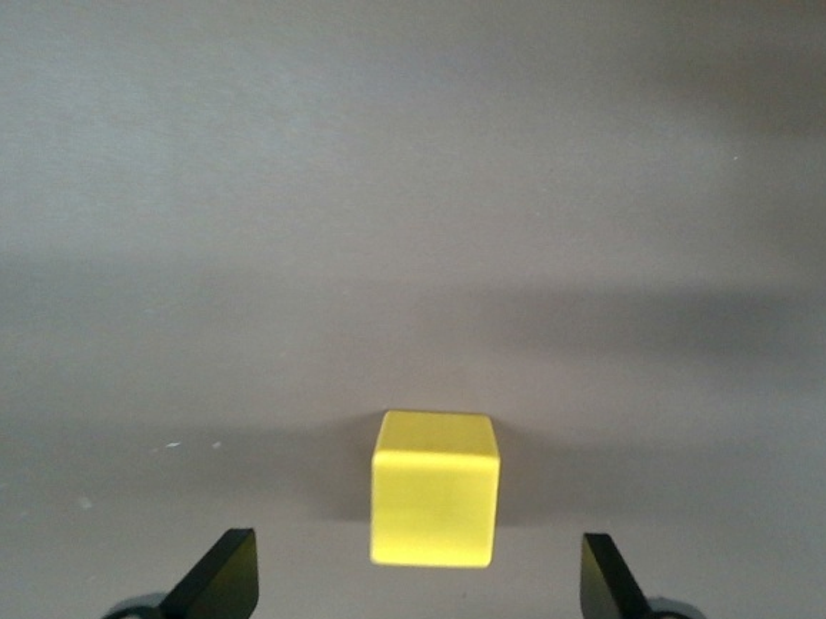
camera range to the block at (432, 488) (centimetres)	22.4
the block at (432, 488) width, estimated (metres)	0.052
